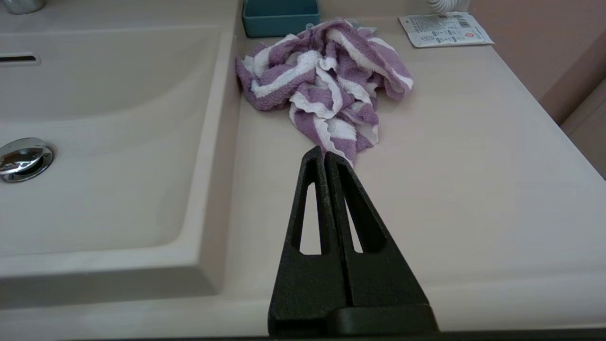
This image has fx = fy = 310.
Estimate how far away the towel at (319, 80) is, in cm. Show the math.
Actual size ≈ 12.5 cm
Endpoints: (292, 123), (354, 27)
Apparent size = √((354 - 292)² + (123 - 27)²) = 114 px
Distance = focal length × actual size / apparent size = 310 × 12.5 / 114 = 34.0 cm
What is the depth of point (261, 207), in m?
0.30
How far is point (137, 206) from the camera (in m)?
0.34
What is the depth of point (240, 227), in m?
0.29
